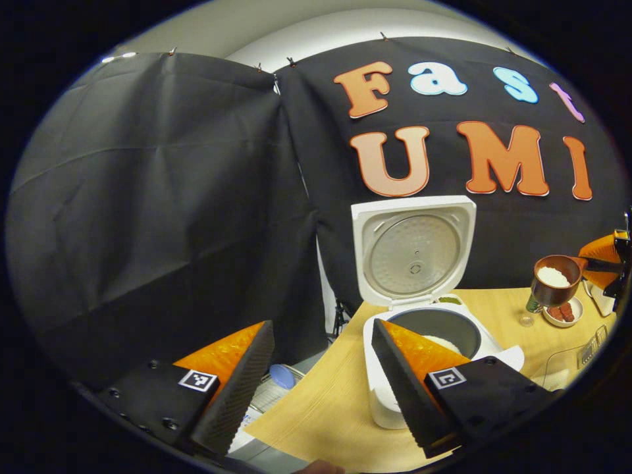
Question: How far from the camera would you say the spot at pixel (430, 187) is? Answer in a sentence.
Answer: The camera's distance to the spot at pixel (430, 187) comes out to 716 millimeters.

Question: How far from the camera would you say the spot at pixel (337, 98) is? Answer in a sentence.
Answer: The camera's distance to the spot at pixel (337, 98) comes out to 826 millimeters.

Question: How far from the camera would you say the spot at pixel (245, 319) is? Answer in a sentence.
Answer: The camera's distance to the spot at pixel (245, 319) comes out to 708 millimeters.

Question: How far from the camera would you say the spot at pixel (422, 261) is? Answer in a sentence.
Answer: The camera's distance to the spot at pixel (422, 261) comes out to 372 millimeters.

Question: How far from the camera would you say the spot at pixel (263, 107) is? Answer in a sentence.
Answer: The camera's distance to the spot at pixel (263, 107) comes out to 847 millimeters.

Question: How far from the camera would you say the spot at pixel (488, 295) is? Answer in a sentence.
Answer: The camera's distance to the spot at pixel (488, 295) comes out to 540 millimeters.

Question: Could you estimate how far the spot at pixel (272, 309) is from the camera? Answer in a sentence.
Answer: The depth at the spot at pixel (272, 309) is 848 millimeters.

